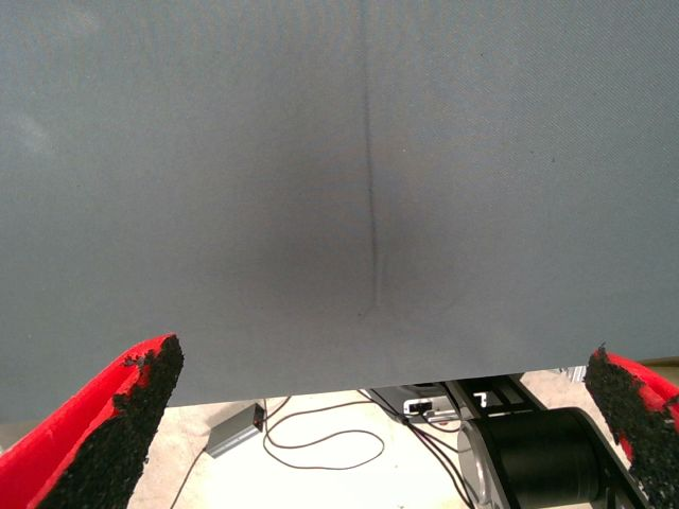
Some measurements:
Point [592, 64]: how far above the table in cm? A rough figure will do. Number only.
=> 0
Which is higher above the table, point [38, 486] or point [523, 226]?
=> point [38, 486]
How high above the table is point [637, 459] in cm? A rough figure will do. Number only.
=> 18
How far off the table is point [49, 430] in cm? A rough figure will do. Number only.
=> 18
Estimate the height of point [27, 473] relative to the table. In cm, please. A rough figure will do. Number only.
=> 18
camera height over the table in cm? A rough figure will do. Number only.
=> 23
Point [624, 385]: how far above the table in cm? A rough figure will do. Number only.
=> 17
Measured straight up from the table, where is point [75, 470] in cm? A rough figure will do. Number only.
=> 18
